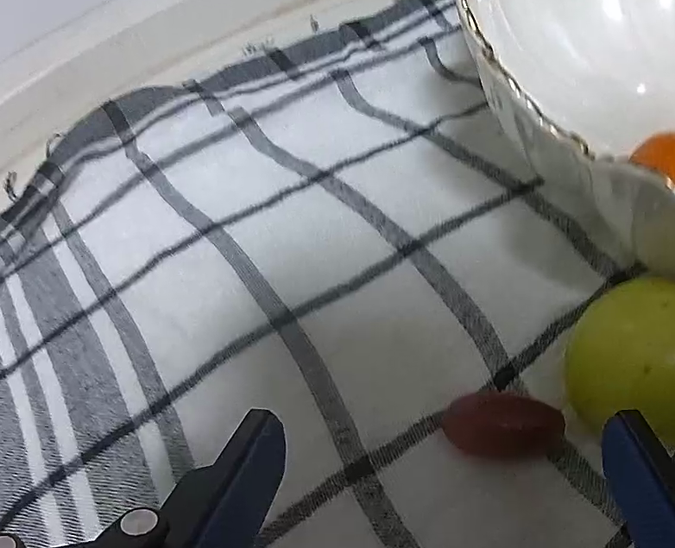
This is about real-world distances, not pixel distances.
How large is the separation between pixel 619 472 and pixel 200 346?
14.4 centimetres

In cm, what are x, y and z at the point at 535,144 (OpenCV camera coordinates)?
(5.9, -4.0, 15.0)

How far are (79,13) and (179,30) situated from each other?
76 millimetres

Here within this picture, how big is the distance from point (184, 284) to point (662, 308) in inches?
6.74

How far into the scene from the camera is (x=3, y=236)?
0.806 feet

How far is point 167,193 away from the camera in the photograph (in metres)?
0.248

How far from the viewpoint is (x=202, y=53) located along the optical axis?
355 millimetres

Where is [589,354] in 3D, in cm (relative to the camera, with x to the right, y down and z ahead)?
(6.3, 2.1, 12.2)

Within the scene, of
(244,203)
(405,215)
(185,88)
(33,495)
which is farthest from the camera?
(185,88)

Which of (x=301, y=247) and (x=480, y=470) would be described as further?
(x=301, y=247)

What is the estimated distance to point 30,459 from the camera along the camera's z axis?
0.169 meters

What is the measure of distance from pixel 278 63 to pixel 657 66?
0.223m

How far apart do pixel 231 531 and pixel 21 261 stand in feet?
0.732

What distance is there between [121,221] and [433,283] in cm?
15.4

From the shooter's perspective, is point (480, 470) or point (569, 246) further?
point (569, 246)

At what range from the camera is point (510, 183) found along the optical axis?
21.1cm

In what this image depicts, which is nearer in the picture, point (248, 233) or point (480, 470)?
point (480, 470)

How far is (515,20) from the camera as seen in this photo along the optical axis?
21.5cm

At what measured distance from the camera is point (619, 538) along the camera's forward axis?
0.116 metres

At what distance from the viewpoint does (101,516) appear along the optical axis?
0.151m

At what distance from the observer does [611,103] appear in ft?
0.744

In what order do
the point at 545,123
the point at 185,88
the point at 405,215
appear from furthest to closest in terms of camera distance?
1. the point at 185,88
2. the point at 405,215
3. the point at 545,123

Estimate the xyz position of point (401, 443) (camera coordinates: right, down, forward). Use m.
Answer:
(0.018, 0.050, 0.150)
